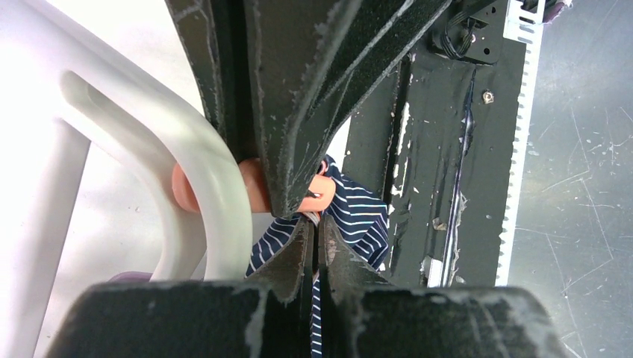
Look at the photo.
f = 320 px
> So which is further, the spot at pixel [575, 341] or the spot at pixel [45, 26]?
spot at pixel [575, 341]
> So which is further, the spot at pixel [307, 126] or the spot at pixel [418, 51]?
spot at pixel [418, 51]
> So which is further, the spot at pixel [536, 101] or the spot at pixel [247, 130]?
spot at pixel [536, 101]
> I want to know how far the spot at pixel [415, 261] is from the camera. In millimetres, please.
282
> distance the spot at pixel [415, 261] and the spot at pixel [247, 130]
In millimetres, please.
243
